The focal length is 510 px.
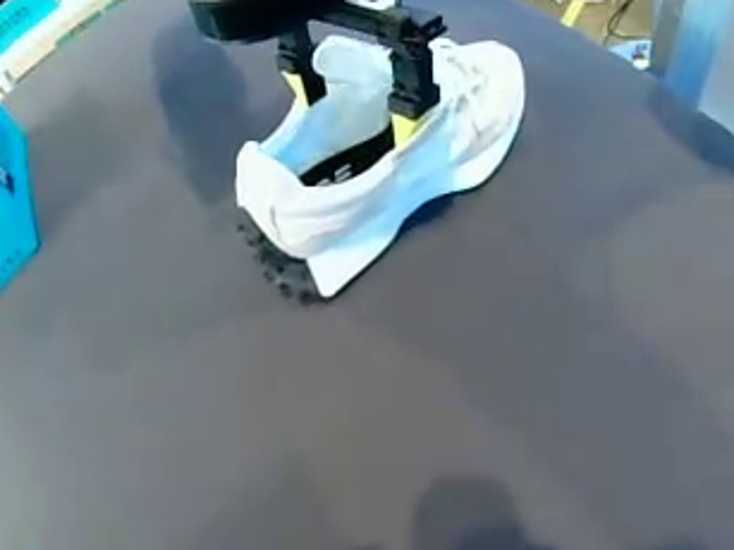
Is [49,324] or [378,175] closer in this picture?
[378,175]

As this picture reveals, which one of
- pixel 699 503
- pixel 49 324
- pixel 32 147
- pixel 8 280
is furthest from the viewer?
pixel 32 147

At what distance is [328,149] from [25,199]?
0.454 meters

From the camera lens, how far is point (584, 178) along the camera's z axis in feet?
1.301

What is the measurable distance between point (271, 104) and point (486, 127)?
0.258 m

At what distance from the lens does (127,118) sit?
1.993 feet

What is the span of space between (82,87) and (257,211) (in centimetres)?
64.3

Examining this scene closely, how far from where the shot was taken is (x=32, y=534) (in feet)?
1.110

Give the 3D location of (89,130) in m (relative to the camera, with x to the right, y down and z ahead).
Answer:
(-0.394, -0.223, 0.626)

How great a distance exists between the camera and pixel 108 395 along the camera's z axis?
38.8 cm

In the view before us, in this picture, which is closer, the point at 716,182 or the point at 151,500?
the point at 151,500

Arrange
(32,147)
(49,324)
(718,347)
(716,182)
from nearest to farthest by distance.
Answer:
(718,347) → (716,182) → (49,324) → (32,147)

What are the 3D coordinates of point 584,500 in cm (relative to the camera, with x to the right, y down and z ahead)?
(13.5, 13.7, 26.9)

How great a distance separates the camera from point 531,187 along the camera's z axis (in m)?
0.400

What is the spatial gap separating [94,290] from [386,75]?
1.102ft

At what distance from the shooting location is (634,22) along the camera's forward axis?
5.781ft

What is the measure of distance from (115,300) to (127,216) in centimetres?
10.4

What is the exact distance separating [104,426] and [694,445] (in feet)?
1.493

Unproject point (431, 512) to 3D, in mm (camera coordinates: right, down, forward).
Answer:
(39, 147, 287)

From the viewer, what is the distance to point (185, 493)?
32.8 cm

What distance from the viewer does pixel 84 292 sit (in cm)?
45.9

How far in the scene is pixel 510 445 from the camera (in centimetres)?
29.9

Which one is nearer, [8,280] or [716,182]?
[716,182]
